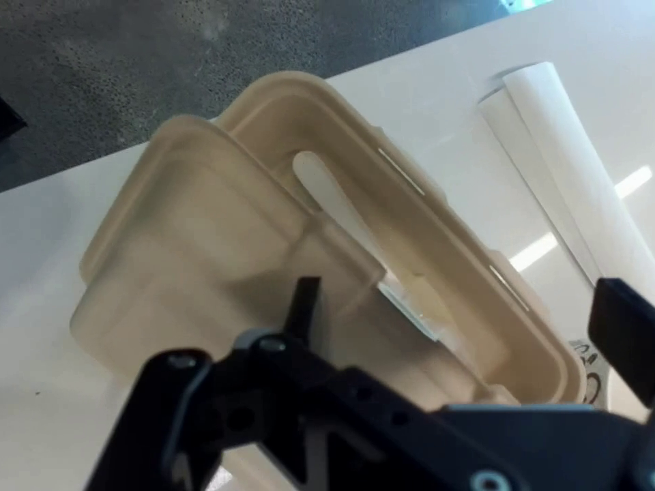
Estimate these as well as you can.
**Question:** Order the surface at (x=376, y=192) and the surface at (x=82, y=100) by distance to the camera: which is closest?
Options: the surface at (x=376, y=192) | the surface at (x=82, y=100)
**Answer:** the surface at (x=376, y=192)

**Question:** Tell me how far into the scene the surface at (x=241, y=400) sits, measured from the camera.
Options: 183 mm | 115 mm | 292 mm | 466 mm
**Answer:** 115 mm

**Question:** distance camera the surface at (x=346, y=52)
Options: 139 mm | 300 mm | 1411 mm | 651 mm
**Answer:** 1411 mm

